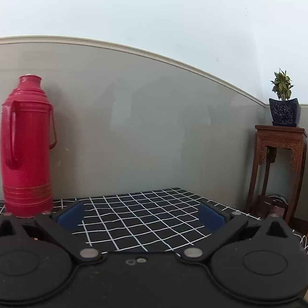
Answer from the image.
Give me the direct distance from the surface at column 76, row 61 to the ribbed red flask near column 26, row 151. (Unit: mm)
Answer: About 345 mm apart.
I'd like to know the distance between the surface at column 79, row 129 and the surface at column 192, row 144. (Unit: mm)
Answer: They're about 470 mm apart.
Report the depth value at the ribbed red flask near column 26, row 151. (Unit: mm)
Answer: Looks like 322 mm.
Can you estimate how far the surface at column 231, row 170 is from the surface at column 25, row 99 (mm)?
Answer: Close to 988 mm.
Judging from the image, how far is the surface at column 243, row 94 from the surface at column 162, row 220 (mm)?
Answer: Close to 948 mm.
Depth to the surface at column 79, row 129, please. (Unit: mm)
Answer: It's 516 mm away.
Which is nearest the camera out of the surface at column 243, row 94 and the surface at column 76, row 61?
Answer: The surface at column 76, row 61 is the nearer one.
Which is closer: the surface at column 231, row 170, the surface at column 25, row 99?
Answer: Closer: the surface at column 25, row 99
